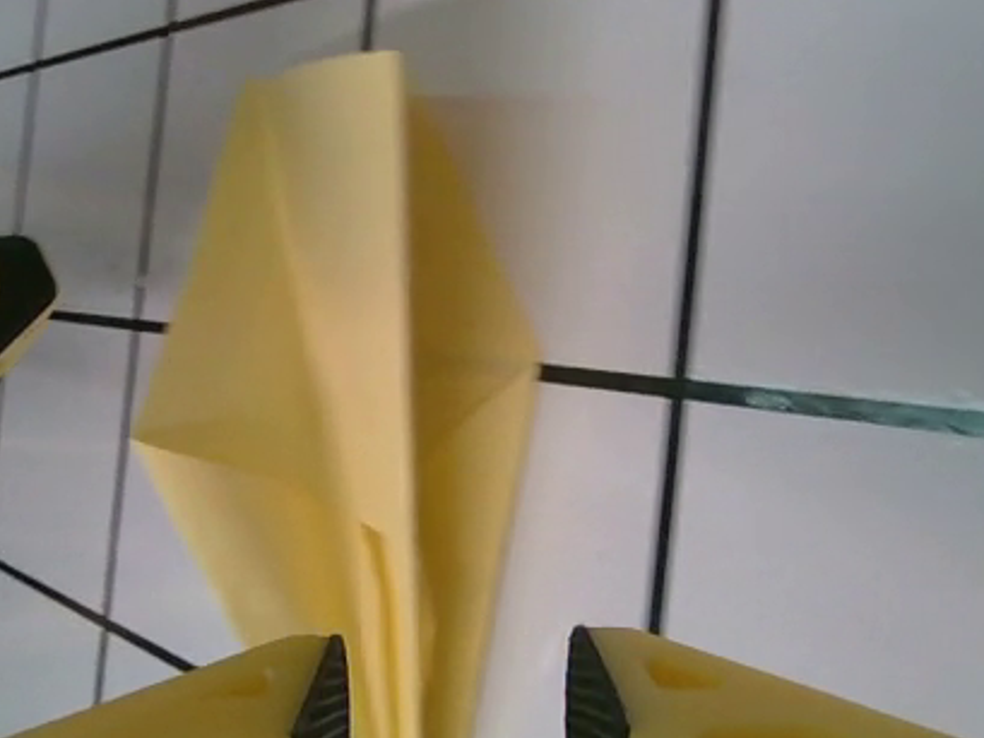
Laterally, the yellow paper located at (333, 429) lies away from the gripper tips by 2.5 centimetres left.
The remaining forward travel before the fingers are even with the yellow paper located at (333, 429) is 10.9 centimetres.
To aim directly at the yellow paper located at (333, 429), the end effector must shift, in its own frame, down.
